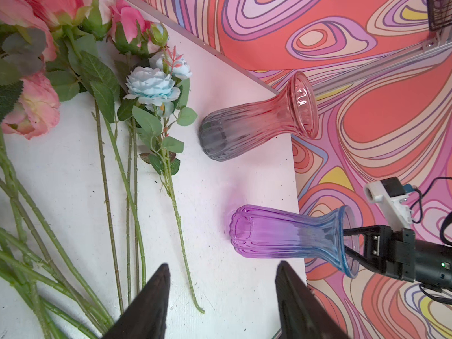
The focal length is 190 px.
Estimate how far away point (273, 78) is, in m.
0.682
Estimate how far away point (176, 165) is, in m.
0.338
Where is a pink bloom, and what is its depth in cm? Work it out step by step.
Pixel: (34, 115)
Edges: (24, 136), (49, 80)
Apparent span = √((49 − 24)² + (136 − 80)²) = 61 px
Physical span ≈ 6.3 cm
Distance from the camera = focal length × physical span ÷ apparent span = 190 × 6.3 ÷ 61 = 19.6 cm
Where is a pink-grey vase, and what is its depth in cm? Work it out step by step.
Pixel: (236, 128)
Edges: (199, 131), (315, 102)
Apparent span = √((315 − 199)² + (131 − 102)²) = 120 px
Physical span ≈ 22.2 cm
Distance from the camera = focal length × physical span ÷ apparent span = 190 × 22.2 ÷ 120 = 35.1 cm
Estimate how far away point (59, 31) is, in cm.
22.4
